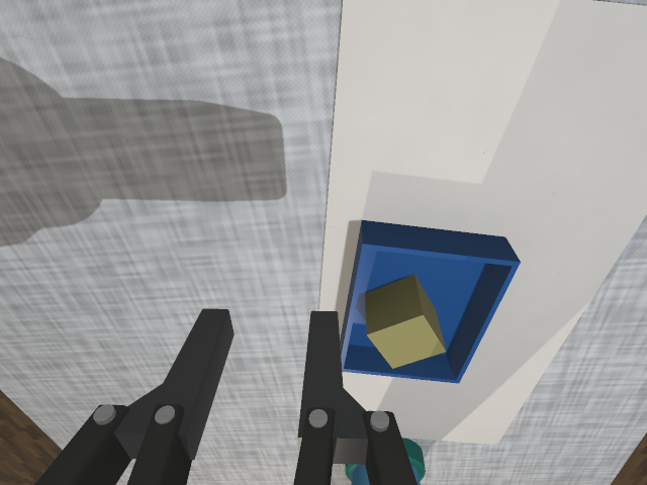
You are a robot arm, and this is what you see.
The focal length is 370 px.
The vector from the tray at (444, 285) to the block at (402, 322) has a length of 2 in.
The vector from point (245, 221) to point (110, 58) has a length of 5 in.
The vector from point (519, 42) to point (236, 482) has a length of 22 in.
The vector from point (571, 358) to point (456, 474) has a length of 9 in.
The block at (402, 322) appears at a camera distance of 10 in.
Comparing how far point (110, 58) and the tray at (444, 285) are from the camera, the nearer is point (110, 58).
